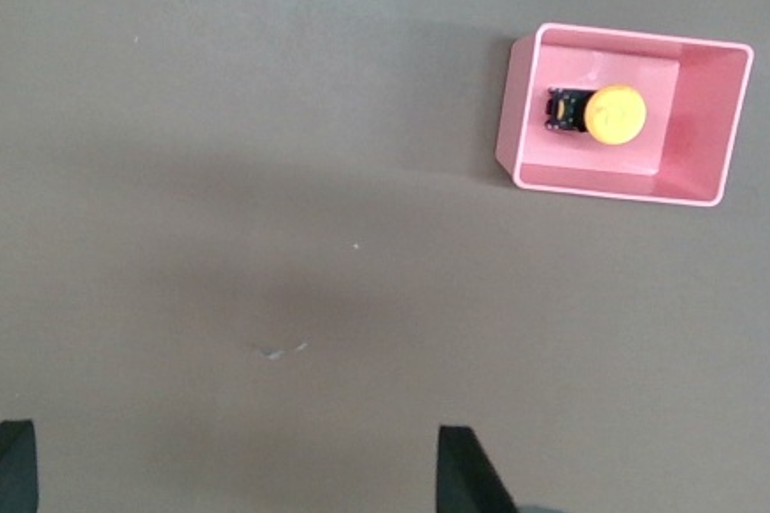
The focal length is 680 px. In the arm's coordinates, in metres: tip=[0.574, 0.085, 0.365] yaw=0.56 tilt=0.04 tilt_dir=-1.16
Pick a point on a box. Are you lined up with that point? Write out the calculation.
Box: at (709, 136)
Going straight down, the gripper lands at: (272, 197)
Offset right in the picture: about 0.307 m
Offset up in the picture: about 0.046 m
Picture right, in the arm's axes = (cos(yaw), sin(yaw)) = (cos(0.56), sin(0.56)) = (0.847, 0.531)
Picture up, in the arm's axes = (-sin(yaw), cos(yaw)) = (-0.531, 0.847)
Move = offset right * picture right + offset up * picture up = 0.307 * (0.847, 0.531) + 0.046 * (-0.531, 0.847) = (0.236, 0.202) m
Target = tip + move = (0.574, 0.085) + (0.236, 0.202) = (0.810, 0.287) m
Length of the move = sqrt(0.236^2 + 0.202^2) = 0.311 m
Lined up (within 0.02 m)? 0.311 >= 0.02, so no
